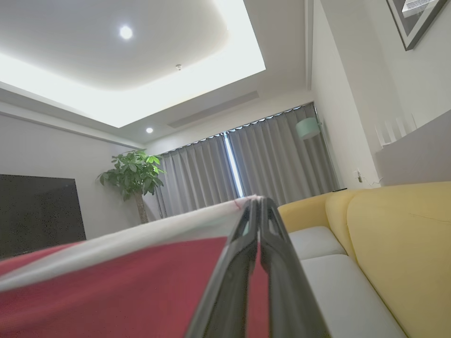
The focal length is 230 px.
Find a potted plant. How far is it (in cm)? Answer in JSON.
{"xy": [132, 175], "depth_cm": 309.0}
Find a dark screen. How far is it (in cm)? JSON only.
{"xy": [18, 215], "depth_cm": 195.2}
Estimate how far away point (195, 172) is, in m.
3.913
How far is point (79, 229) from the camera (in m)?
2.460
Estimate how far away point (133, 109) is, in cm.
317.6
